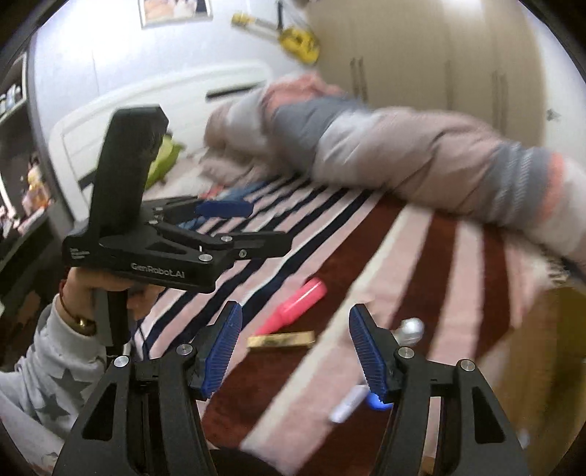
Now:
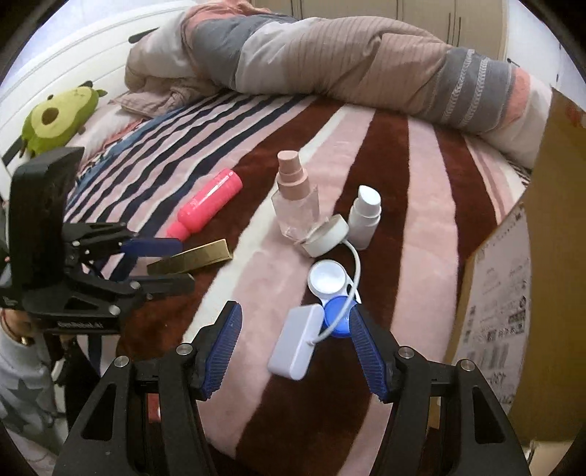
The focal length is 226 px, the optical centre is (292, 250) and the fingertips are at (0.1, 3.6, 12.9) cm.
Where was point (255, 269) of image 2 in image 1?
[330, 359]
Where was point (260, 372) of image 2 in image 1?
[324, 425]
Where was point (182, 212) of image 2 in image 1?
[279, 309]
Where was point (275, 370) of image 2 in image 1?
[334, 424]
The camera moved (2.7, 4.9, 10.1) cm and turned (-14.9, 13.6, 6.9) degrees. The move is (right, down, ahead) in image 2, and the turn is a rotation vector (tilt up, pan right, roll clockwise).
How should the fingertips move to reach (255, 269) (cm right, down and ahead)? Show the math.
Same point in image 1: (330, 359)
Lens distortion: too large to triangulate
Depth ≈ 19.5 cm
Right of the camera = (x - centre x) * depth / focal length = (255 - 292) * 19.5 / 226 = -3.2 cm
Down from the camera = (y - centre y) * depth / focal length = (269 - 250) * 19.5 / 226 = 1.6 cm
Offset = (right, down, depth) - fingertips = (-3.2, 1.6, 19.5) - (0.1, 3.6, 12.9) = (-3.3, -2.0, 6.6) cm
Between the fingers? no
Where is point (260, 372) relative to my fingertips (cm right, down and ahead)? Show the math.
Same point in image 1: (324, 425)
Lens distortion: too large to triangulate
Depth ≈ 14.5 cm
Right of the camera ≈ -2.3 cm
Down from the camera ≈ 8.8 cm
Offset = (right, down, depth) - fingertips = (-2.3, 8.8, 14.5) - (0.1, 3.6, 12.9) = (-2.4, 5.2, 1.6) cm
Between the fingers? no
